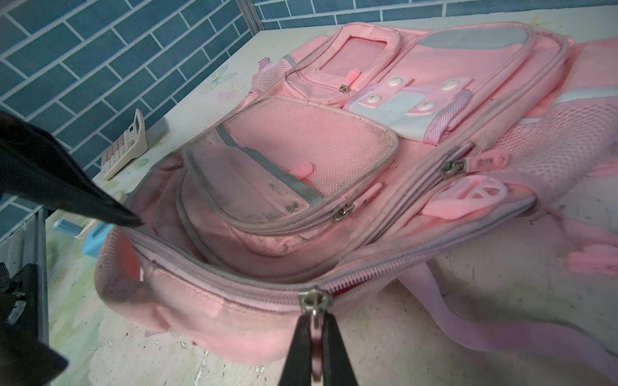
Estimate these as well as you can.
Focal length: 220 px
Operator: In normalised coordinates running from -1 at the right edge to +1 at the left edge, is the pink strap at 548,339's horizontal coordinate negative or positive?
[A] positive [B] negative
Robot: [B]
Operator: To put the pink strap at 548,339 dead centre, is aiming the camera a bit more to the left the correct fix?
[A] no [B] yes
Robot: [A]
